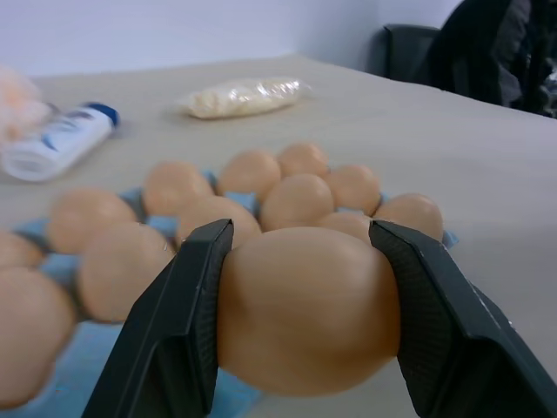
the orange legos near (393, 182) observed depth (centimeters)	not in frame
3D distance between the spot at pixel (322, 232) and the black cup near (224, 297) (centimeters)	no black cup in view
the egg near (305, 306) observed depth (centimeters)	7.2
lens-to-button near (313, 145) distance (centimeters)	button not visible
